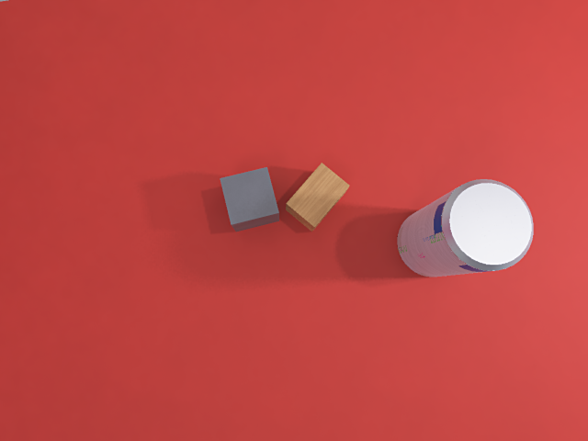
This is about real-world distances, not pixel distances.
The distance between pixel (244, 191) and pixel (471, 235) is 189mm.
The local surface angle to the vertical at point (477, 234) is 90 deg.
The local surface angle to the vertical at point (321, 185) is 90 deg.
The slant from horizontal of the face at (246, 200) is 0 deg.
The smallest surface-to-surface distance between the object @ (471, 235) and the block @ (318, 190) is 64mm.
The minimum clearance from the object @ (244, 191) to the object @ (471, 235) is 117mm.
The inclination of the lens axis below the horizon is 80 deg.
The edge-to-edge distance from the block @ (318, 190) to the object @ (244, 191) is 9mm.
